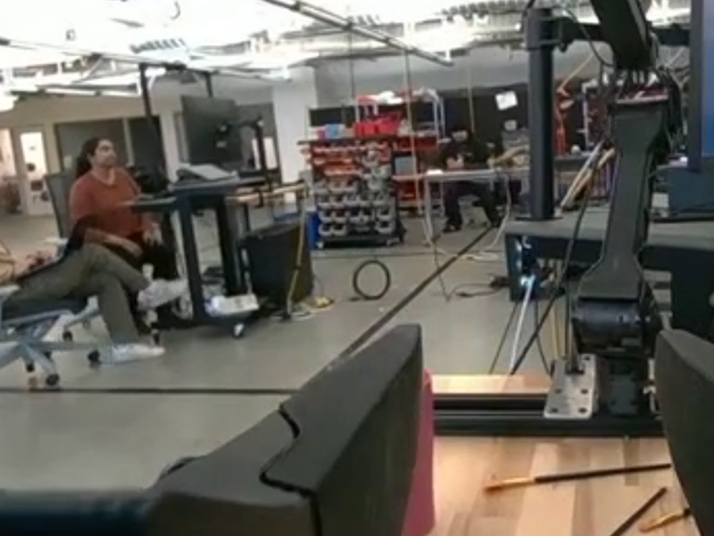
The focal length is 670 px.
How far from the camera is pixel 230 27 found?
5.381m

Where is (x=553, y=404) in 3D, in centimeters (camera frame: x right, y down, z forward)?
(21.2, 14.7, 70.4)

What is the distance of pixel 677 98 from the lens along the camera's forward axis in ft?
2.400

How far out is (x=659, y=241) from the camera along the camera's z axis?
94.8 cm

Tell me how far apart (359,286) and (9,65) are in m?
3.087

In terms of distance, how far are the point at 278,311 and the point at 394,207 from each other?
143.1cm

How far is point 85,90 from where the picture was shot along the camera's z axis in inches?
213.01

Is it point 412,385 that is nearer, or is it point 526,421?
point 412,385

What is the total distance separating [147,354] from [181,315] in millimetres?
442

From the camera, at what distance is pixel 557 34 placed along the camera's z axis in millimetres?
1118

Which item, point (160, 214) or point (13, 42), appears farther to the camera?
point (13, 42)

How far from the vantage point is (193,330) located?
4.502m

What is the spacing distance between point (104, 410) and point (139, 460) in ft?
2.239

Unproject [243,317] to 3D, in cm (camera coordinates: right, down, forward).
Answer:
(-66.8, 29.8, 431.8)

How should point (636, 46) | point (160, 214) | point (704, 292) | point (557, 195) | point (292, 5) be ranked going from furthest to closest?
point (292, 5) → point (160, 214) → point (557, 195) → point (704, 292) → point (636, 46)

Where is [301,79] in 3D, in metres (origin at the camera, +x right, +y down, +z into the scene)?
(-0.419, -1.492, 5.398)

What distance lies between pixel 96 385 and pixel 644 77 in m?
3.582

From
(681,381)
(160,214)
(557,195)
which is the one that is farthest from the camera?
(160,214)

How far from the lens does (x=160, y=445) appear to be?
9.611ft

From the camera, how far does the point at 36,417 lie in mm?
3432

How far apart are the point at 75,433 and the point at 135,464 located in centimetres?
54.3

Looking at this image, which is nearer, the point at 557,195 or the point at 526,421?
the point at 526,421

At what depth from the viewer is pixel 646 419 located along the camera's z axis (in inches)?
25.68
